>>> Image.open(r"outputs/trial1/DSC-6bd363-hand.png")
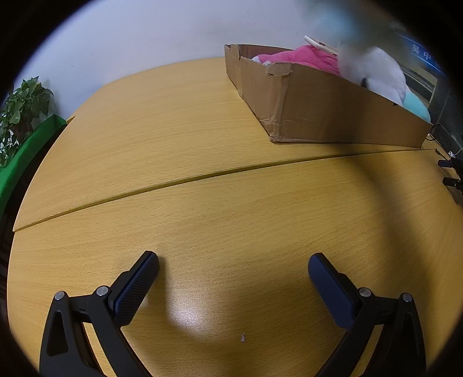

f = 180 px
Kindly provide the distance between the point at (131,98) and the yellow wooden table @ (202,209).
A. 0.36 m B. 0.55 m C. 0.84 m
A.
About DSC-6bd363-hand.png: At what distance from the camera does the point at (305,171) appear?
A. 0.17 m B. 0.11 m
A.
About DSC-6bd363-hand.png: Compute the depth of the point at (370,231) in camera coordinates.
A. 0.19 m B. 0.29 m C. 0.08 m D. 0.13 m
D.
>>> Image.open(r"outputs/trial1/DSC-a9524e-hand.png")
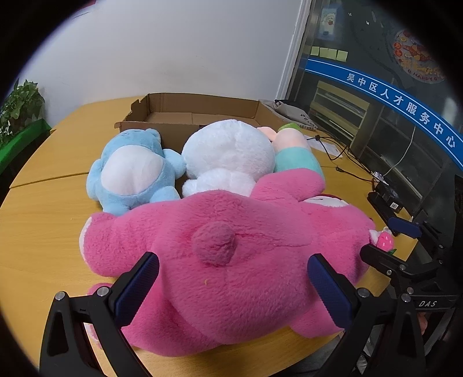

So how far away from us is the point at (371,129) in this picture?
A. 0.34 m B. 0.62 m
B.
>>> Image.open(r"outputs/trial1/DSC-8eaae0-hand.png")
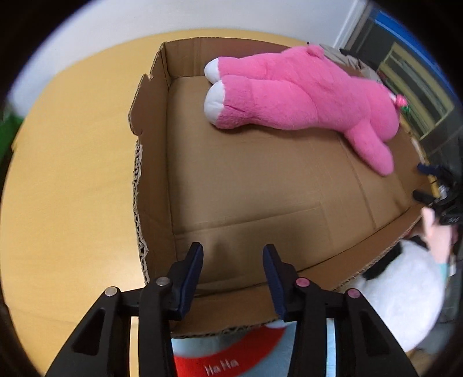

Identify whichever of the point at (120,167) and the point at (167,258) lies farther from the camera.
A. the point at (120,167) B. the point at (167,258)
A.
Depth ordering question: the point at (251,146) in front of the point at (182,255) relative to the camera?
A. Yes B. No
B.
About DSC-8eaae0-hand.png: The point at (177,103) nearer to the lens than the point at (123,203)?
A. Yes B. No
B.
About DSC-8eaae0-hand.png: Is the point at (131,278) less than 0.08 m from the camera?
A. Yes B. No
B.
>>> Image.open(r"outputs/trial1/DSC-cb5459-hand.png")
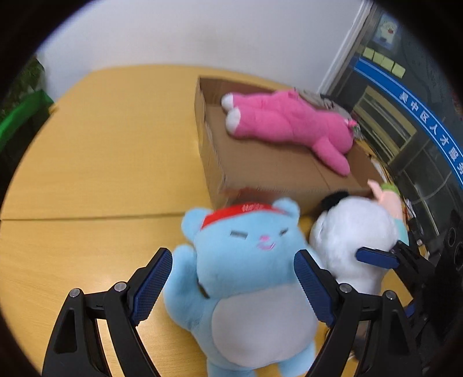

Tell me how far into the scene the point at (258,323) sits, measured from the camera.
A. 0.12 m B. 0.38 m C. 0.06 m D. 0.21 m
A.
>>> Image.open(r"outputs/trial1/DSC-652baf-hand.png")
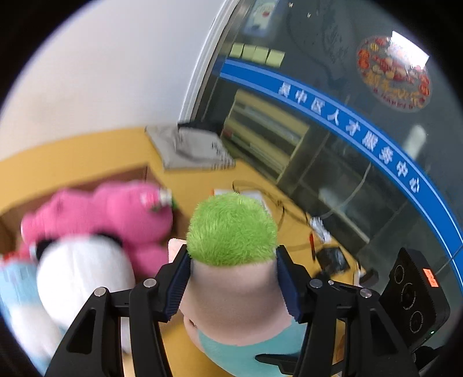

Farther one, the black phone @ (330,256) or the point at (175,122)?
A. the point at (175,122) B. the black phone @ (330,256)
A.
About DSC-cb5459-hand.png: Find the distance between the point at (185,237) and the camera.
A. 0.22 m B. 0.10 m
A.
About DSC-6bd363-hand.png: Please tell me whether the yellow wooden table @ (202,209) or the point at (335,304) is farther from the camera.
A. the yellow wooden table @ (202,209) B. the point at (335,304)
A.
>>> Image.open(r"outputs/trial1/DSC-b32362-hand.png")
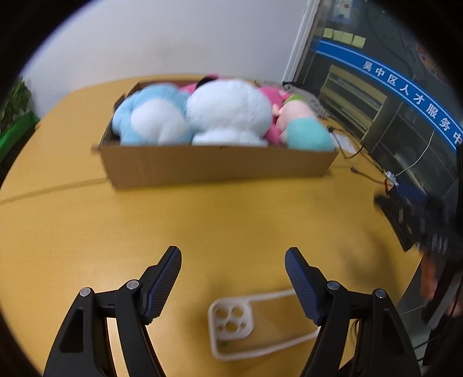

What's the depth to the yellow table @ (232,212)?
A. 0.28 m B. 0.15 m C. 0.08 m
A.
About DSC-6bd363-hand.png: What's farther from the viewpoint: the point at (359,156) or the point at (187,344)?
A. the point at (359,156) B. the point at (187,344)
A.
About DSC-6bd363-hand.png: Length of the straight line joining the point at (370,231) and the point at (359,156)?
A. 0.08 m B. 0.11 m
B.
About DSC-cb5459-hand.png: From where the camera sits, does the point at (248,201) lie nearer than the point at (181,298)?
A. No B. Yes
A.
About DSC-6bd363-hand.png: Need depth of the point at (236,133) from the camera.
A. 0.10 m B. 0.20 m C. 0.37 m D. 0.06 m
B.
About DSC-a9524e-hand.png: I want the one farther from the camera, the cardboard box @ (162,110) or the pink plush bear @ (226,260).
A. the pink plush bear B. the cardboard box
B.
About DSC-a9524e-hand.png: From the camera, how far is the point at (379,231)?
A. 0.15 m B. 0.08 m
A.
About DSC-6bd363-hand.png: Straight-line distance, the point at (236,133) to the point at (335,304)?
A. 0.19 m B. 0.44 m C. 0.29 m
A.
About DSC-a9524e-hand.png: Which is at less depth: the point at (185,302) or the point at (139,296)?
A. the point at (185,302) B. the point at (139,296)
B.
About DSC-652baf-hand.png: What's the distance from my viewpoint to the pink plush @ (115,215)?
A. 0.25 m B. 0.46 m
A.
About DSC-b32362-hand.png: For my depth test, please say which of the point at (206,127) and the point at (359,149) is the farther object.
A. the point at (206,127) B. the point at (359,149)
B.
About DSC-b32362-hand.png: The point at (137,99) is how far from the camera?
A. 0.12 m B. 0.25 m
B.
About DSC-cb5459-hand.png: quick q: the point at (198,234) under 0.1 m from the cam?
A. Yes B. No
B.
